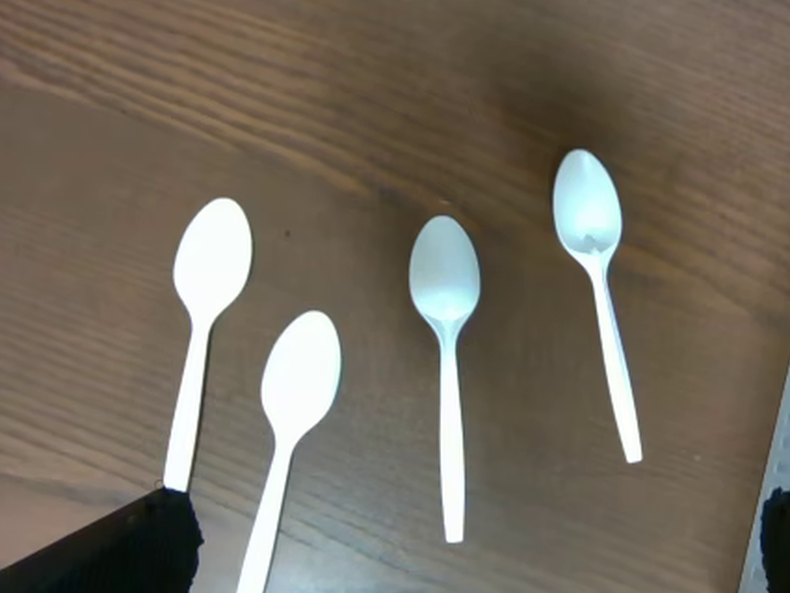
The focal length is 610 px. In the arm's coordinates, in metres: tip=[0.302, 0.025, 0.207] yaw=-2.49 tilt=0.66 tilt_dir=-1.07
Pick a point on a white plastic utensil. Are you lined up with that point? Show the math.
White plastic utensil: at (586, 194)
Going straight down, the gripper lands at: (420, 458)
Gap right in the picture ≈ 0.086 m
Gap up in the picture ≈ 0.141 m
Picture right, in the arm's axes = (cos(yaw), sin(yaw)) = (cos(-2.49), sin(-2.49)) = (-0.795, -0.606)
Picture up, in the arm's axes = (-sin(yaw), cos(yaw)) = (0.606, -0.795)
Move = gap right × picture right + gap up × picture up = 0.086 × (-0.795, -0.606) + 0.141 × (0.606, -0.795) = (0.017, -0.164) m
New position = tip + move = (0.302, 0.025) + (0.017, -0.164) = (0.319, -0.139) m
Length of the move = √(0.017² + (-0.164)²) = 0.165 m
Lined up (within 0.02 m)? 0.165 ≥ 0.02, so no
